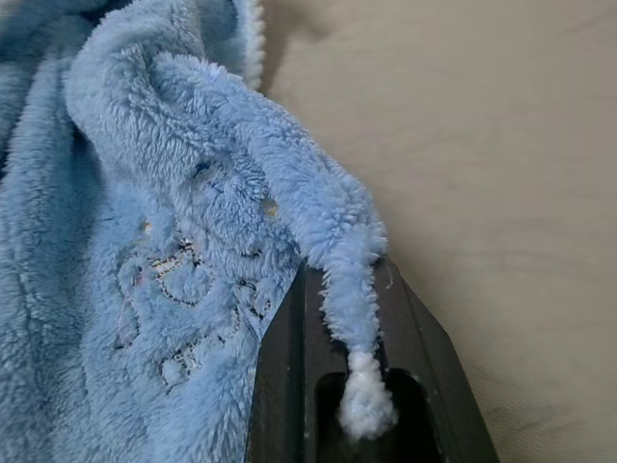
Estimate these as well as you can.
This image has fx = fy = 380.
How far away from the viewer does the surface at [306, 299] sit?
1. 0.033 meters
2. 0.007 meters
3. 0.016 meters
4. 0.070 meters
4
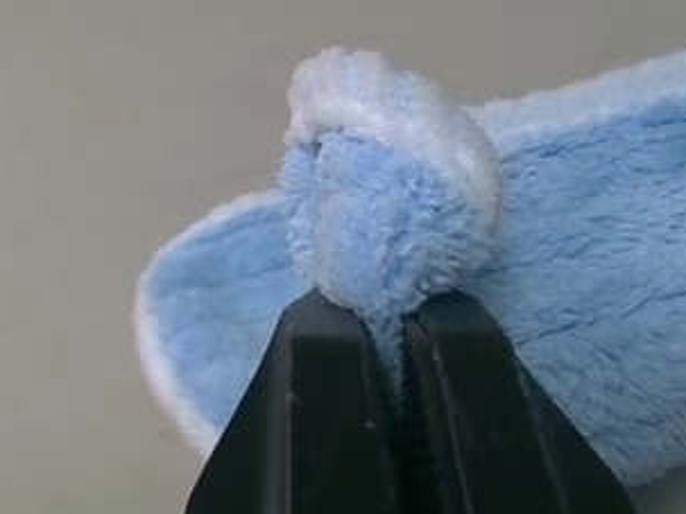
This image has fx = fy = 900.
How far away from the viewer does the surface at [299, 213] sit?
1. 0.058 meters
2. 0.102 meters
2
